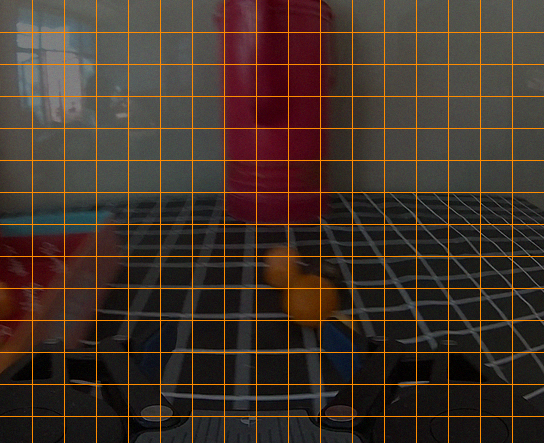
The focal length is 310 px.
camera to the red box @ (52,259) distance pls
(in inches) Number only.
11.2
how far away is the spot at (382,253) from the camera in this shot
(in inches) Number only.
12.6
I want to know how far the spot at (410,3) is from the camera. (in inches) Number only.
16.0
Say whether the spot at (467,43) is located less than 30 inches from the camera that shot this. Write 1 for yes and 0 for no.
1
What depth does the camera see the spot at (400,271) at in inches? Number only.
11.2
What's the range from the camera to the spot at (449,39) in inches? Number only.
16.9
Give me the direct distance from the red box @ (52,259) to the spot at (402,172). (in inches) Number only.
21.4
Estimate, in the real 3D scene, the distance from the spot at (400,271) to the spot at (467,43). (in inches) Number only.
18.9
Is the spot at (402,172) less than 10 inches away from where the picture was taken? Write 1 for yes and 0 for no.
0
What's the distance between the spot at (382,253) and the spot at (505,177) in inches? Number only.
18.1
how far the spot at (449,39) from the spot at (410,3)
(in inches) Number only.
3.8
